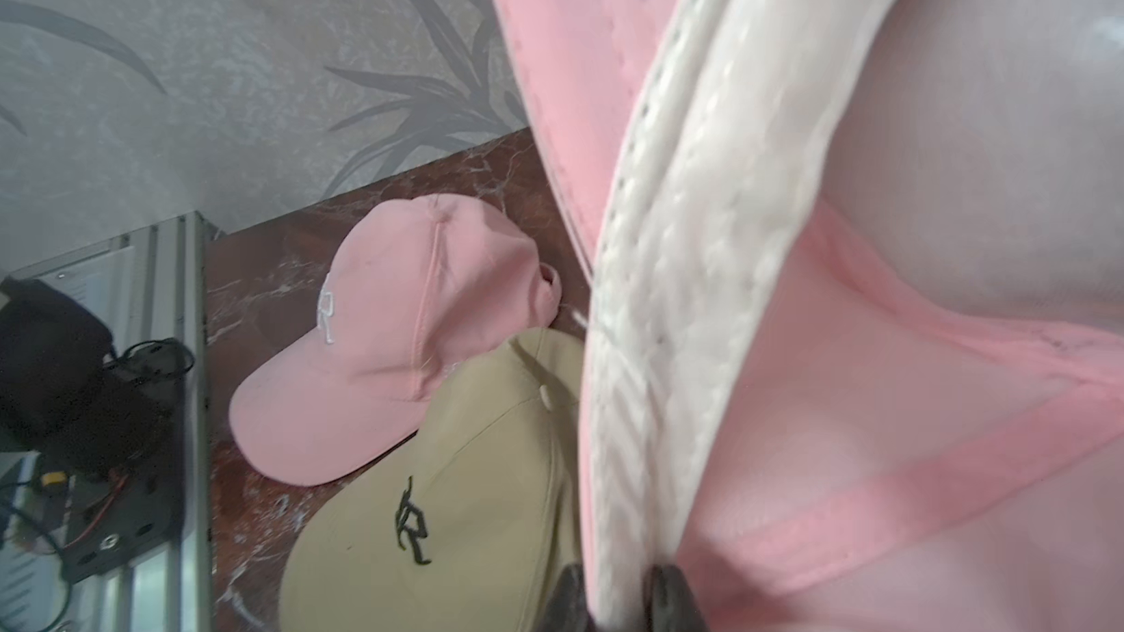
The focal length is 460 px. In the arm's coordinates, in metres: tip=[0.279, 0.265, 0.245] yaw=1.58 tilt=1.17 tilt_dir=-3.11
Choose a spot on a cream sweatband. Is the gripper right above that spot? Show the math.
Cream sweatband: pixel (687, 263)
Going straight down, the gripper lands at: (621, 583)
Gap right in the picture ≈ 0.012 m
Gap up in the picture ≈ 0.027 m
Picture right, in the arm's axes = (cos(yaw), sin(yaw)) = (cos(1.58), sin(1.58)) = (-0.009, 1.000)
Picture up, in the arm's axes = (-sin(yaw), cos(yaw)) = (-1.000, -0.009)
Move = gap right × picture right + gap up × picture up = 0.012 × (-0.009, 1.000) + 0.027 × (-1.000, -0.009) = (-0.027, 0.012) m
New position = tip + move = (0.279, 0.265) + (-0.027, 0.012) = (0.252, 0.277) m
Length of the move = √((-0.027)² + 0.012²) = 0.030 m
Lined up (within 0.02 m)? 0.030 ≥ 0.02, so no
